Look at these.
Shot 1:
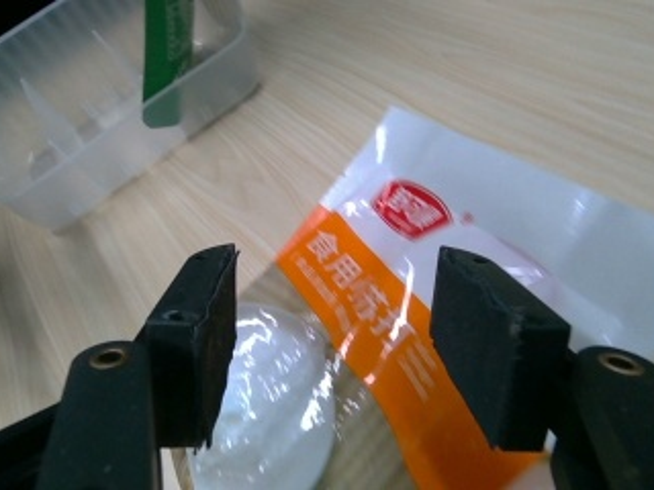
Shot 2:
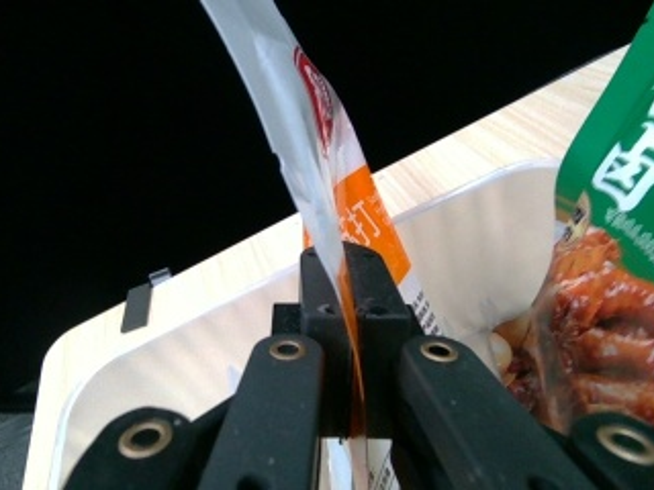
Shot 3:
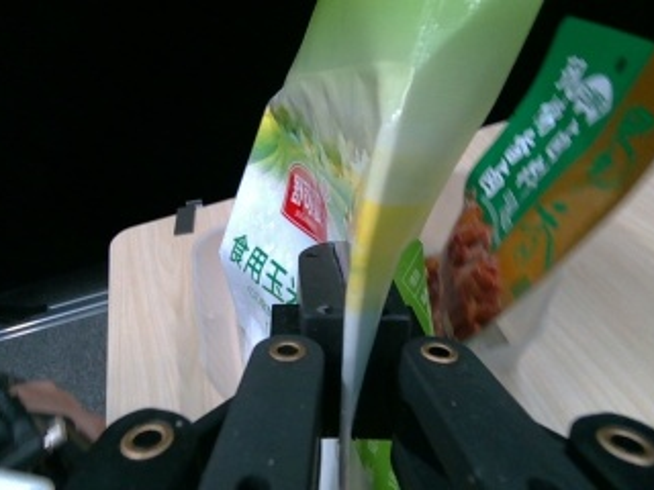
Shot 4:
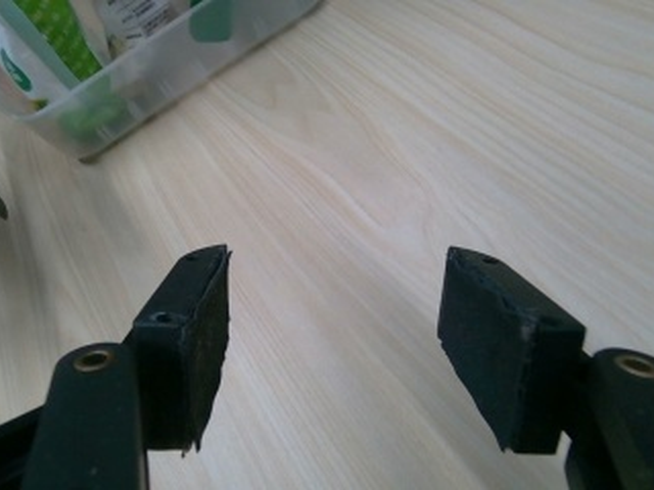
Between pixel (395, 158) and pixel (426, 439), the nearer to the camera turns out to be pixel (426, 439).
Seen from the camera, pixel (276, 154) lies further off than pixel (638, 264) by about 3.0 inches.
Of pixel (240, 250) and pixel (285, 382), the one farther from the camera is pixel (240, 250).
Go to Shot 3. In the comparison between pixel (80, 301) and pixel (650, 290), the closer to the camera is pixel (650, 290).
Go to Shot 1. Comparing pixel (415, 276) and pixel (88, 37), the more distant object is pixel (88, 37).
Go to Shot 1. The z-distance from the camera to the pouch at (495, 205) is 6.4 inches.
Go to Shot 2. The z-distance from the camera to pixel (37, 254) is 31.7 inches.
